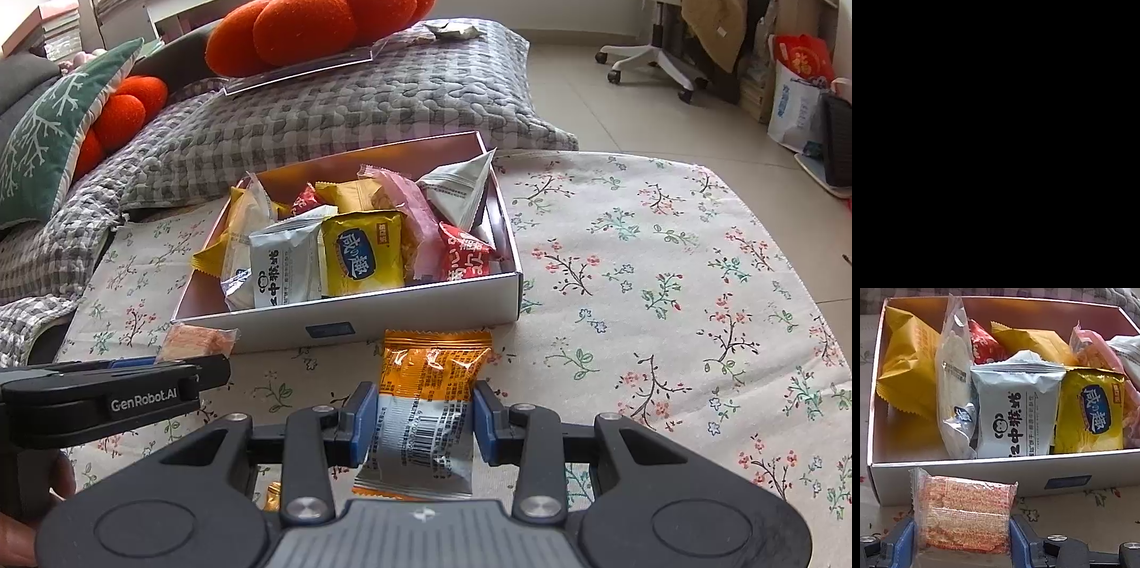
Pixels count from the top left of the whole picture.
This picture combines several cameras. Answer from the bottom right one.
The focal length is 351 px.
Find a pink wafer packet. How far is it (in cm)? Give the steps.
Pixel: (963, 518)
Edges: (912, 509), (1011, 514)
Span in pixels = √((1011 - 912)² + (514 - 509)²) = 99 px
True span ≈ 4.0 cm
Depth = focal length · true span / span in pixels = 351 · 4.0 / 99 = 14.2 cm
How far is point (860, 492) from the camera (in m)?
0.23
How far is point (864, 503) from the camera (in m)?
0.22
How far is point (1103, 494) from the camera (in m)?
0.24
